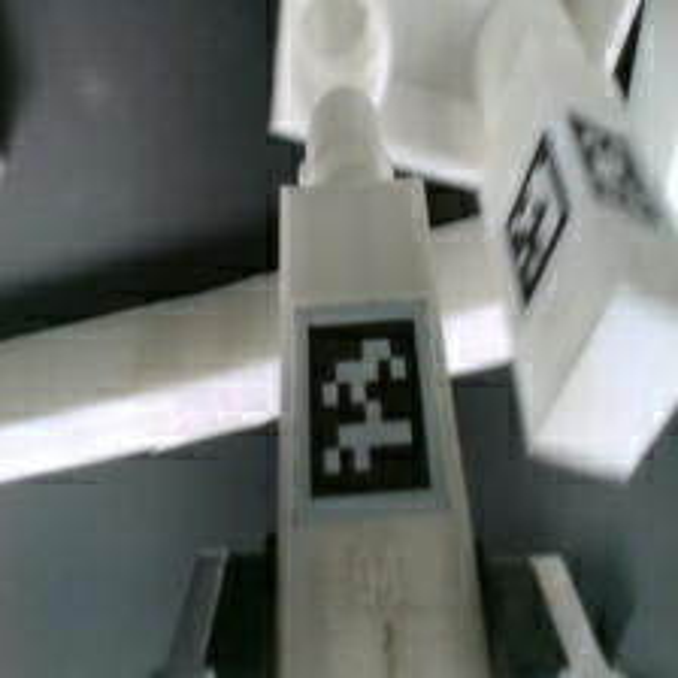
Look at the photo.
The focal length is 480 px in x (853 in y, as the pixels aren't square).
deeper of the point at (x=546, y=428) and the point at (x=534, y=510): point at (x=534, y=510)
the point at (x=658, y=531) depth from viewpoint (metres): 0.315
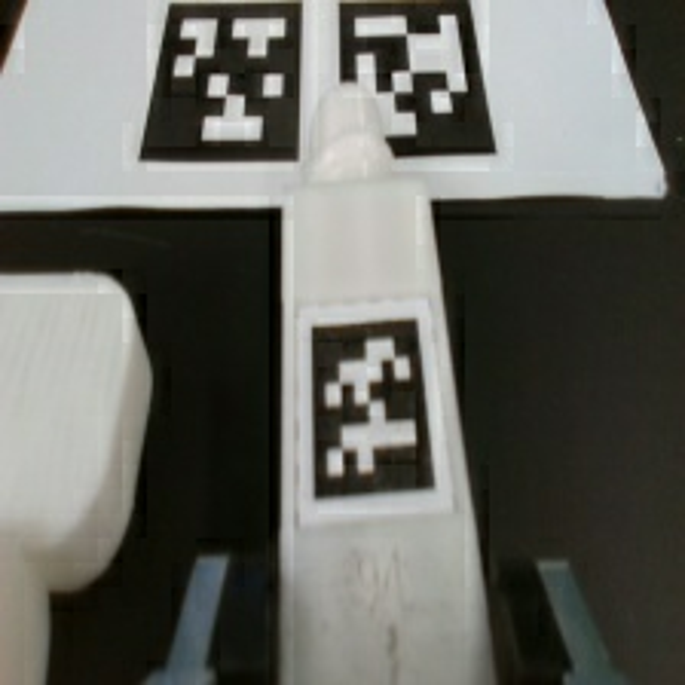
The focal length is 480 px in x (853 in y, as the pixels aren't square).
deeper of the point at (x=411, y=56) and the point at (x=273, y=261): point at (x=411, y=56)
the point at (x=230, y=243) depth from viewpoint (metres): 0.136
